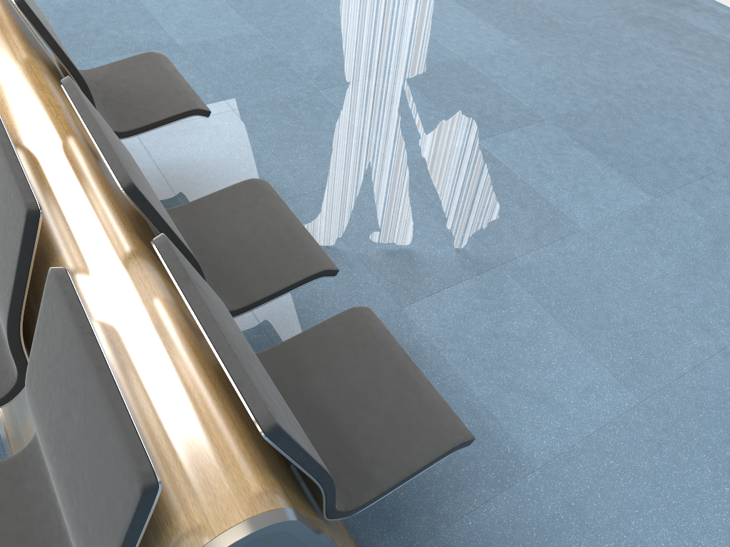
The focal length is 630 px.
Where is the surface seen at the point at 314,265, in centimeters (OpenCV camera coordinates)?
(-15, -2, 188)

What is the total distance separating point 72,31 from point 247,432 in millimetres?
3276

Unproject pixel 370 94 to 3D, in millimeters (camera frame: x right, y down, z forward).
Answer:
(17, -587, 2068)

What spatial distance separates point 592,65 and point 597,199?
1392 mm

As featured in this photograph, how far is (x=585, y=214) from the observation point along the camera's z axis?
2860 mm

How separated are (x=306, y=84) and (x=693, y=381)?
2.35 m

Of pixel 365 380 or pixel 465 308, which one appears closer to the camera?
pixel 365 380

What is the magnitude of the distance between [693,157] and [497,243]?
140 cm

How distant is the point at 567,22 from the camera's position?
14.2 feet

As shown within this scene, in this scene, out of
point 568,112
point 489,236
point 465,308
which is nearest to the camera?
point 465,308

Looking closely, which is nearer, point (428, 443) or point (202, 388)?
point (202, 388)

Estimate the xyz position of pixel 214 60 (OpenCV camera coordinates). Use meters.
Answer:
(-0.83, -1.18, 3.49)

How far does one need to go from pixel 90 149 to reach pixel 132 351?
2.38 feet

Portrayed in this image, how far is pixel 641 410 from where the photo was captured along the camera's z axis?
2135 millimetres

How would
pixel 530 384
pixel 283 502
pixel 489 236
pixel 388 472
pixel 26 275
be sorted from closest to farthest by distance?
pixel 283 502, pixel 26 275, pixel 388 472, pixel 530 384, pixel 489 236

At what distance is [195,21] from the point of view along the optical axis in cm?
379

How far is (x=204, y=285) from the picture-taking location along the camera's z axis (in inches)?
51.0

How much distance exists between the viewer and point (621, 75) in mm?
3858

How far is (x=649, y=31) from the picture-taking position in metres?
4.37

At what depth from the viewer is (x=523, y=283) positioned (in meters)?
2.51

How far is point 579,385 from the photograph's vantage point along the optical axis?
2.18 metres

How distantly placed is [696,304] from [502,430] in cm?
108
